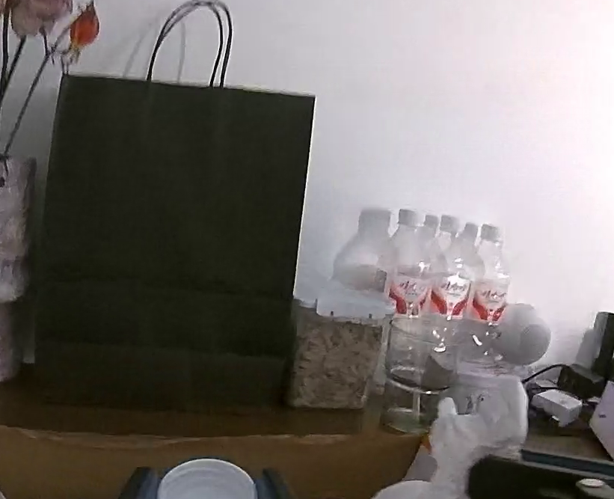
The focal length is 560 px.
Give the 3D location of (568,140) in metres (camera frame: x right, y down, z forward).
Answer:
(0.392, -0.173, 0.759)

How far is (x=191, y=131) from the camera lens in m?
0.53

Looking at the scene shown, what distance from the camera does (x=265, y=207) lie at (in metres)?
0.54

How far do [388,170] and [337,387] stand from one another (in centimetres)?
27.6

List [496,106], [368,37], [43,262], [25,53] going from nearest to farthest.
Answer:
[43,262] < [25,53] < [368,37] < [496,106]

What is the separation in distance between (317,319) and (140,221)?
0.21 meters

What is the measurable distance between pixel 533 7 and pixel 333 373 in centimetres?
59.5

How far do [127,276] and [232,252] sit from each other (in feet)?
0.35

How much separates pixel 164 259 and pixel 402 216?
0.973ft

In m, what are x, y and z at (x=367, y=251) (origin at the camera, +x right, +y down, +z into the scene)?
(0.075, 0.002, 0.694)

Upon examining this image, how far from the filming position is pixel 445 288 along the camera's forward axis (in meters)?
0.69

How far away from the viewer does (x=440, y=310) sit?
2.227 feet

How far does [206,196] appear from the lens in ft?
1.75

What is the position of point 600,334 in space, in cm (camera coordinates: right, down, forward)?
(48.8, 11.6, 82.4)

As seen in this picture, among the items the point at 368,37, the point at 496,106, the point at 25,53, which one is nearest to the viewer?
the point at 25,53

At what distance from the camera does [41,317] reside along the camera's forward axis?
0.50 metres

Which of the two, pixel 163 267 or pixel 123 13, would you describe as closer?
pixel 163 267

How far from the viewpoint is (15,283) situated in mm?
509

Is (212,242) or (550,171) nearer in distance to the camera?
(212,242)

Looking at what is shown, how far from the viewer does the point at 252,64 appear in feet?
2.08

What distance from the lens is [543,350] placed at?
2.365ft

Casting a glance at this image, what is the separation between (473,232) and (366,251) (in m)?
0.15

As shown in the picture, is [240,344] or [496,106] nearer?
[240,344]
